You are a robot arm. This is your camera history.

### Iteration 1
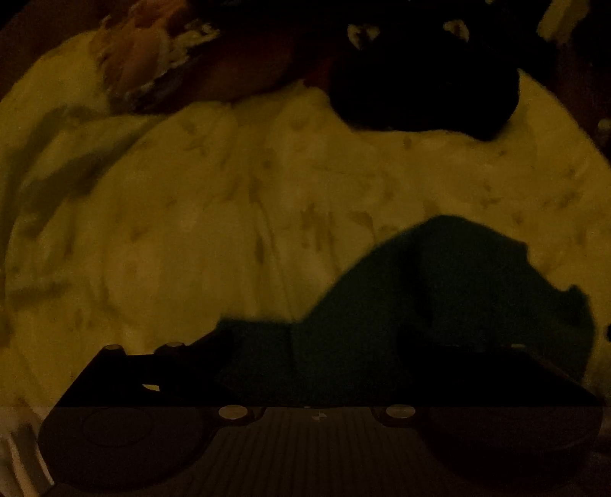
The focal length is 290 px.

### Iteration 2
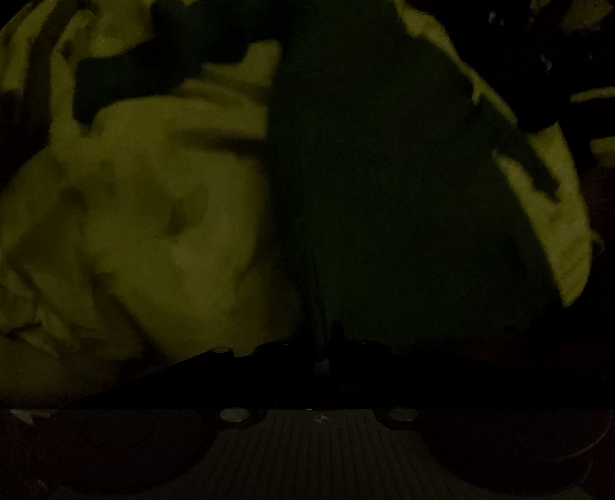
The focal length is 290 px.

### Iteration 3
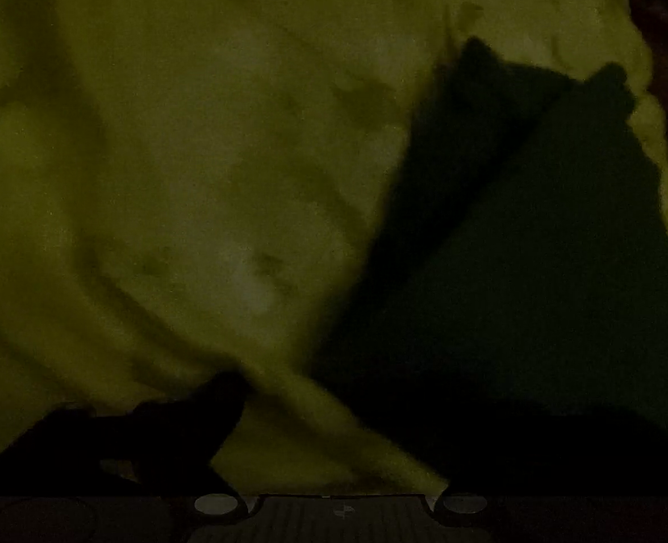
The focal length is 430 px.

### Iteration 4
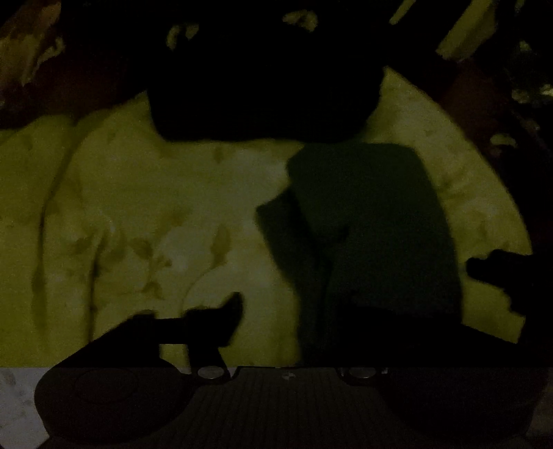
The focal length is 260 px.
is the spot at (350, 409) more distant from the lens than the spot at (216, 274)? No.
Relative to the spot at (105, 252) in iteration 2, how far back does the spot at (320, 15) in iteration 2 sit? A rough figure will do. 107 mm.
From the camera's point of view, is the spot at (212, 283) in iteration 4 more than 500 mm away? No.
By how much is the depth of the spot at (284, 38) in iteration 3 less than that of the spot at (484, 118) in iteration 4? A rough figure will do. 656 mm.
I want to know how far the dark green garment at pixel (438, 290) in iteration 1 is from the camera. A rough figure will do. 247 mm.
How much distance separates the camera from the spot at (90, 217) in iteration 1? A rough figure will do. 272 mm.
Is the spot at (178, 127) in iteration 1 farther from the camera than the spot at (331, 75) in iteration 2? Yes.
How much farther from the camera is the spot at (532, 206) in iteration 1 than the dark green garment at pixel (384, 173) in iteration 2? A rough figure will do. 42 mm.
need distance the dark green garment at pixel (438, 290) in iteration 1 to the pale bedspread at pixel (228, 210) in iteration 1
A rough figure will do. 226 mm.
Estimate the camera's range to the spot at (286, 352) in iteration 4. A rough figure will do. 183 mm.
